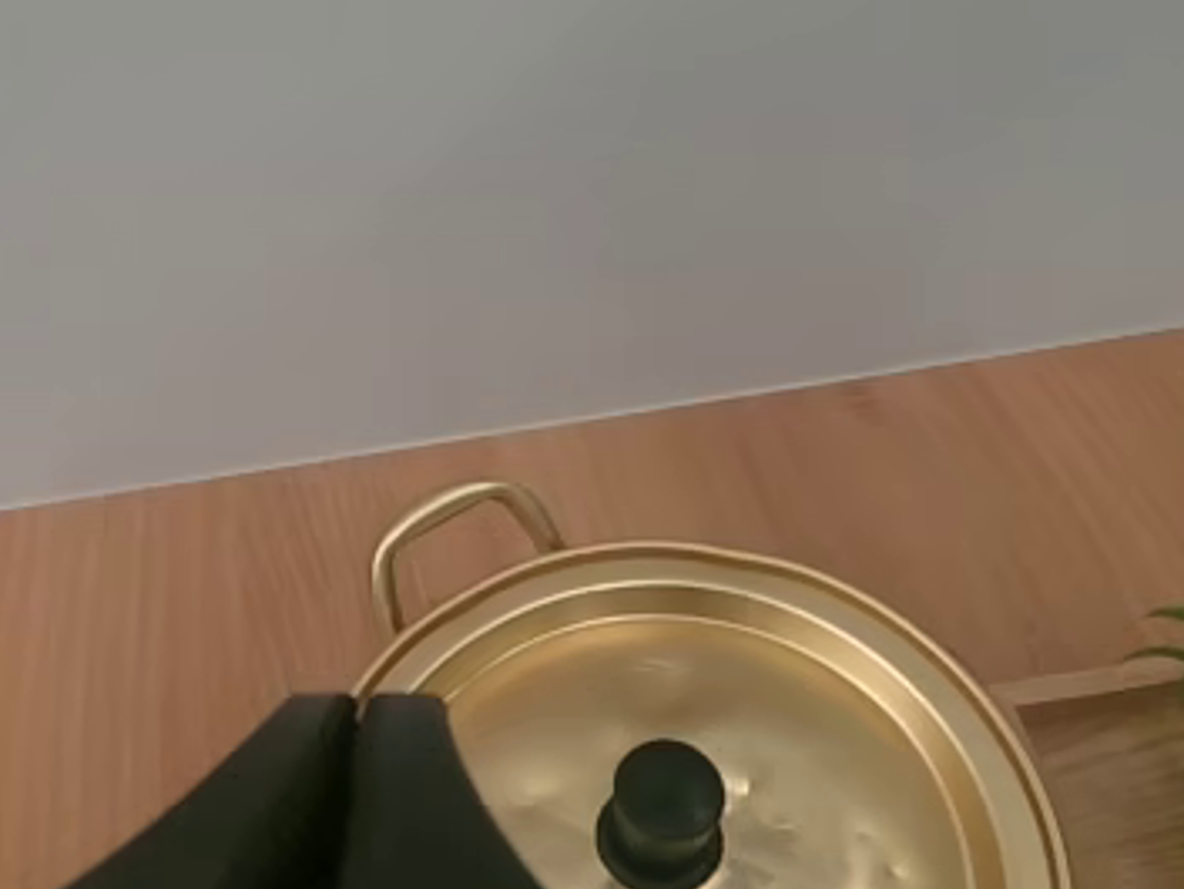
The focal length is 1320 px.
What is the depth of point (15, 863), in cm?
37.9
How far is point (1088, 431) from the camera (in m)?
0.466
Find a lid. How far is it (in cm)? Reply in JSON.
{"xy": [836, 733], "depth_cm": 31.2}
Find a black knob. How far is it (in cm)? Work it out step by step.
Pixel: (669, 816)
Opposite edges: (602, 815), (723, 822)
Span in pixels = √((723 − 602)² + (822 − 815)²) = 121 px
Physical span ≈ 2.5 cm
Distance from the camera = focal length × physical span / span in pixels = 1320 × 2.5 / 121 = 27.3 cm
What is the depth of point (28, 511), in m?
0.474
